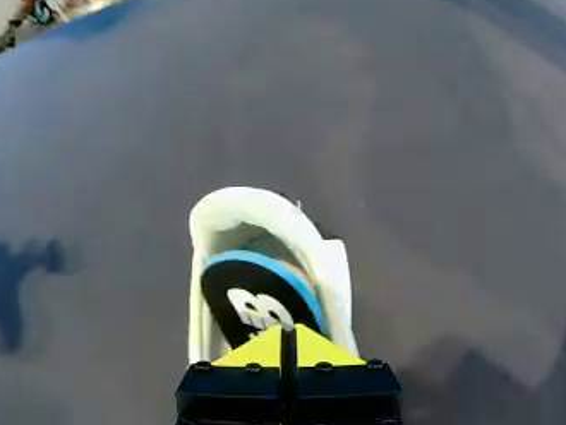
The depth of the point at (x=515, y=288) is 22 cm.
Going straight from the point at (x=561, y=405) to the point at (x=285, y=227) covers 26 cm.
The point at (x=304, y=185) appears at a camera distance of 28 cm.
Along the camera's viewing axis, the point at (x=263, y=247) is 16 cm out.
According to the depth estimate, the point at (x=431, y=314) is 23 cm from the camera.
